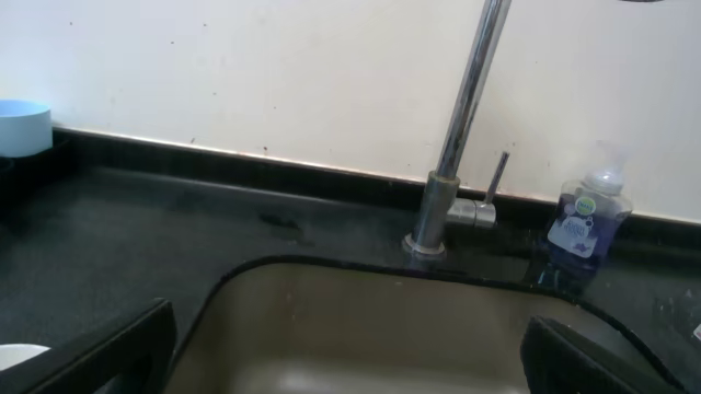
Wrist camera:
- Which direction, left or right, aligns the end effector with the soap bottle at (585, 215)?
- right
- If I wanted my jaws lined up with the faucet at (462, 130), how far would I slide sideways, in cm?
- right by 11.3 cm
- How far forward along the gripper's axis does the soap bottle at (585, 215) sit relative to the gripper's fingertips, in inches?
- 12.2 in
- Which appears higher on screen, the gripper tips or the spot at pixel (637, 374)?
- the gripper tips
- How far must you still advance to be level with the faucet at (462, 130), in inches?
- 11.7 in
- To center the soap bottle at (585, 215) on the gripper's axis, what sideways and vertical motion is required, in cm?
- right by 28.2 cm / down by 14.5 cm
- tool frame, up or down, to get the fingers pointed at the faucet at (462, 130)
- down
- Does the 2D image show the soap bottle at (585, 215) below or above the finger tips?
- above
